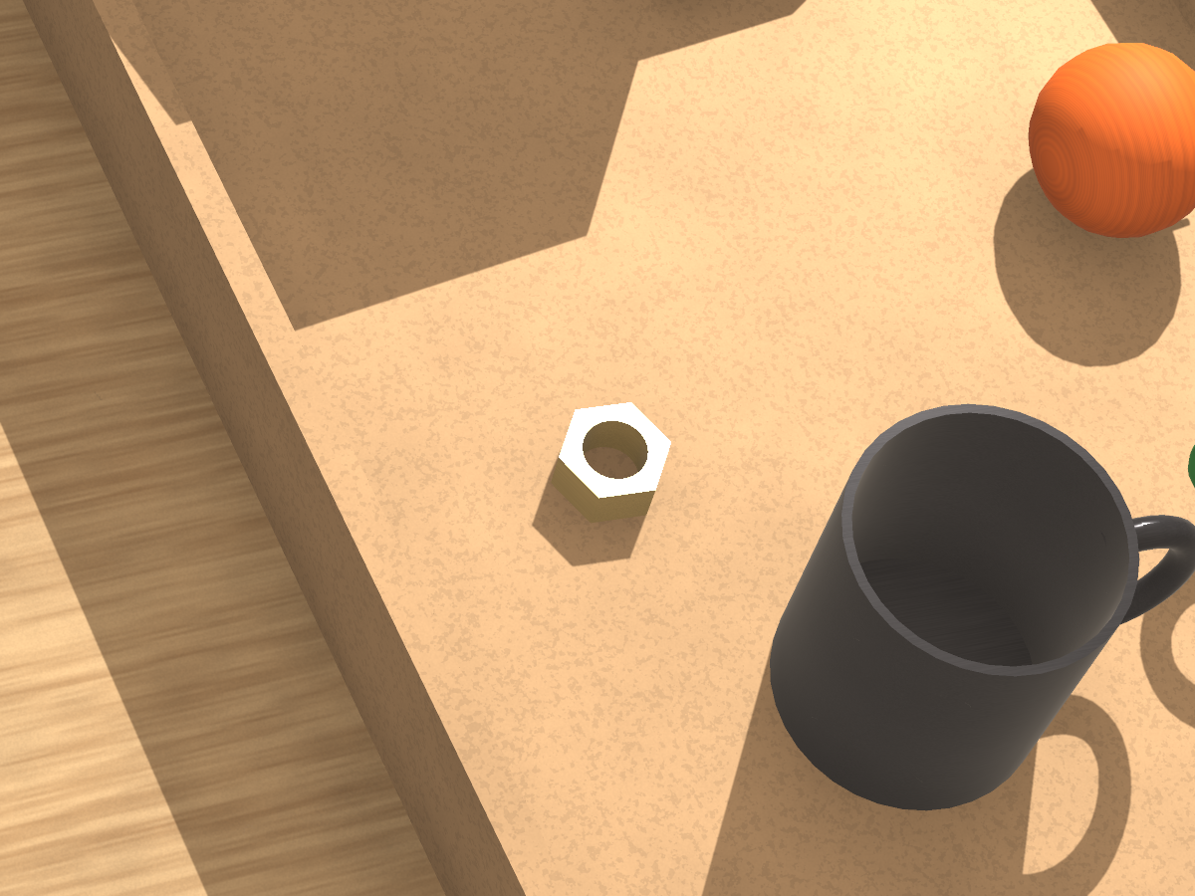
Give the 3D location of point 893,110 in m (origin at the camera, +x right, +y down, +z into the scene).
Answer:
(0.103, -0.118, 1.055)

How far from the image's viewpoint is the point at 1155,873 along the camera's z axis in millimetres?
927

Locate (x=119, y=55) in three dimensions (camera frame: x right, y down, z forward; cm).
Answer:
(-14.6, -12.0, 92.6)

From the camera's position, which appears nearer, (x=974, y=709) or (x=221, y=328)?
(x=974, y=709)

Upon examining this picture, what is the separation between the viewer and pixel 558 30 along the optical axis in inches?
41.28

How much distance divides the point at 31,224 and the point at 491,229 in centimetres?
15.0

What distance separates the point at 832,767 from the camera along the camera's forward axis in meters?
0.919

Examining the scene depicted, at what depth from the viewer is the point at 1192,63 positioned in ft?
3.568

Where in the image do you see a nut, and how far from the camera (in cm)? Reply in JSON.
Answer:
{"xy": [622, 437], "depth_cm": 96.3}

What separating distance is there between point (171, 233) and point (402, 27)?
144 millimetres

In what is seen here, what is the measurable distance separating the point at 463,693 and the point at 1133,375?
295 millimetres

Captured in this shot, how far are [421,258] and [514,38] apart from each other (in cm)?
9.8

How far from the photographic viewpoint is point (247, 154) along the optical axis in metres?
1.002

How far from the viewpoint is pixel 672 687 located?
3.056 feet

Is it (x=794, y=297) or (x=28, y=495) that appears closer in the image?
(x=28, y=495)

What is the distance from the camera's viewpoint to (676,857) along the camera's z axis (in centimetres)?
90.4

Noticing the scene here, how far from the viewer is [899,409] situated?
995mm

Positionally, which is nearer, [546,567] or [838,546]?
[838,546]
